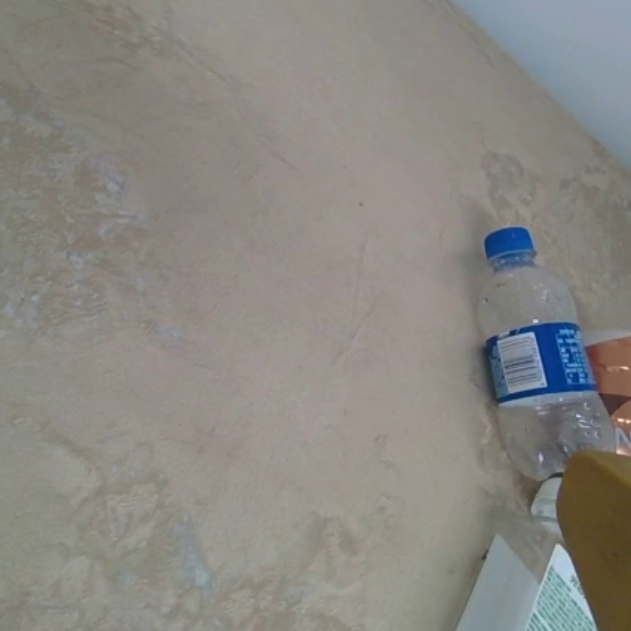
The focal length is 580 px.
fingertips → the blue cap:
33.6 cm
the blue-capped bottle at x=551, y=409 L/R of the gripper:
right
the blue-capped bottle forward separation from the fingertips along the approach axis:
19.6 cm
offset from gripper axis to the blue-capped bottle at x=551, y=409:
right by 16.6 cm, down by 14.6 cm
